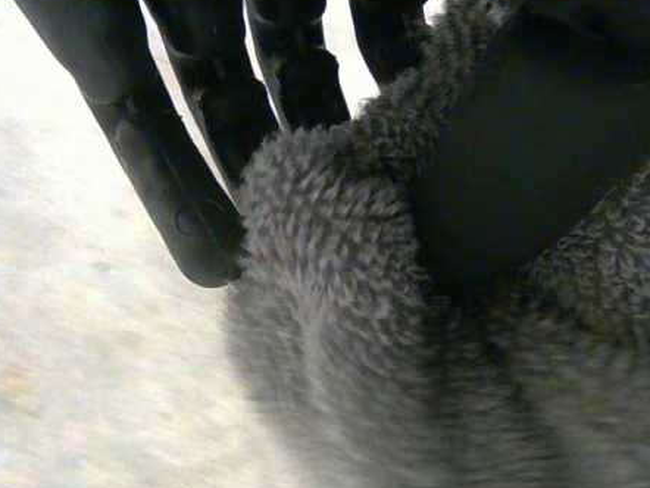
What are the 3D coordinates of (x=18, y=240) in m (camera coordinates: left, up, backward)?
(0.312, 0.003, -0.614)

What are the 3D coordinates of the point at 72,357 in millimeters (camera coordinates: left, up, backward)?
(251, -115, -591)

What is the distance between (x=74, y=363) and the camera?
0.59 m

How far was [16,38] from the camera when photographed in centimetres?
67.4

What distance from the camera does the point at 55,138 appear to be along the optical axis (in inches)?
25.63

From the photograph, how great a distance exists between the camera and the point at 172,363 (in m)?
0.61

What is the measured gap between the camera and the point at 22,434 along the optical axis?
56.3 centimetres

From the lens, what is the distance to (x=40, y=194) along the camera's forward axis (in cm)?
63.1

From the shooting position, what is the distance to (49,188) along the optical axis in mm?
635

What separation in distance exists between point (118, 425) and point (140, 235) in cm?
19.9

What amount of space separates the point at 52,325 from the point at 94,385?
7.5 cm

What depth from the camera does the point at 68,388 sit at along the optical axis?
582 mm

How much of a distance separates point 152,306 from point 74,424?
0.446 ft

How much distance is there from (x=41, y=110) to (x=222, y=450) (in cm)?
41.4

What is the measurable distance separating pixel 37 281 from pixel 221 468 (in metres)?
0.27

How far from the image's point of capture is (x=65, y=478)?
0.56 m

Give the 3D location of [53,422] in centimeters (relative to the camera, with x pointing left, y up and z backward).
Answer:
(26.3, -17.4, -57.1)

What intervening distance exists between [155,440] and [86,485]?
2.88 inches
